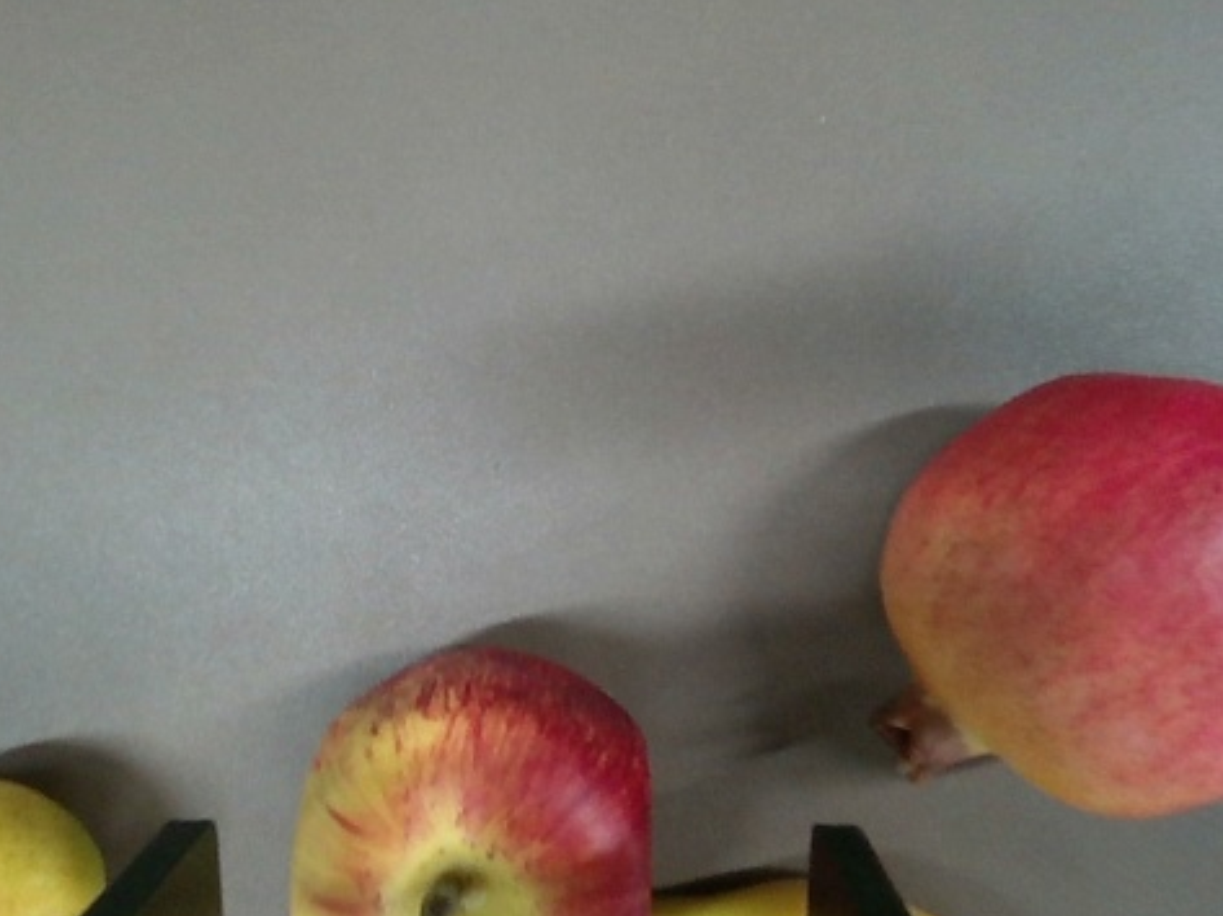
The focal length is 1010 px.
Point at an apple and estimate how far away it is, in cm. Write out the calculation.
Location: (469, 904)
Endpoints: (293, 864), (650, 864)
Span in pixels = 650 - 293 = 357 px
Actual span: about 5.9 cm
Distance from the camera = focal length * actual span / span in pixels = 1010 * 5.9 / 357 = 16.7 cm
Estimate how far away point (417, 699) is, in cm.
17.2
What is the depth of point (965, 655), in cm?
16.3
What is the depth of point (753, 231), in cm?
21.5
